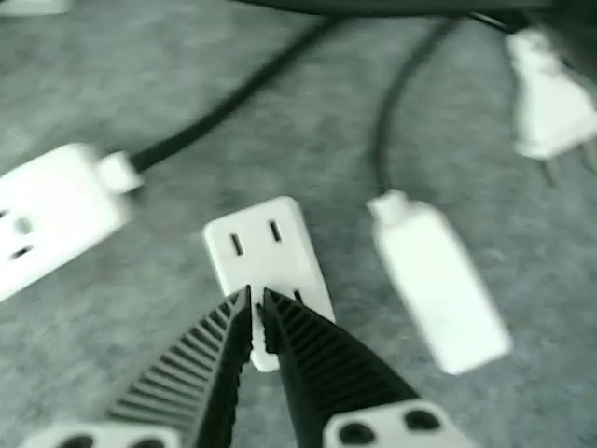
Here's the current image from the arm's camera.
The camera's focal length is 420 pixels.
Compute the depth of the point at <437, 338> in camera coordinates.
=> 12.2 cm, roughly.
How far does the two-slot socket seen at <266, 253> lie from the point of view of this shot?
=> Its depth is about 12.6 cm.
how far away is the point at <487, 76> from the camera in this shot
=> About 14.4 cm from the camera.
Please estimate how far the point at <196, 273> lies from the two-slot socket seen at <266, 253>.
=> It comes to 3.3 cm.
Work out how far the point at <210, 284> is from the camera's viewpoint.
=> About 14.6 cm from the camera.
